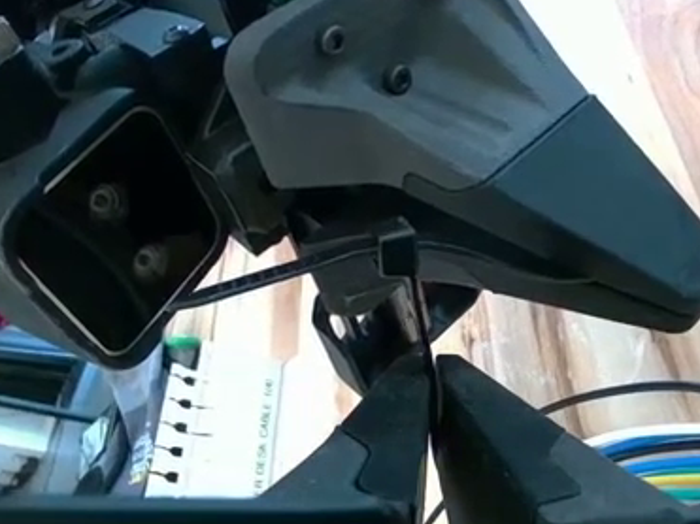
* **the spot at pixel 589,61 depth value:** 0.236 meters
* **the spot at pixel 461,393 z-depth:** 0.086 meters
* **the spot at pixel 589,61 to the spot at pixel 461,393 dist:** 0.195 meters
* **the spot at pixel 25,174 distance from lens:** 0.118 meters
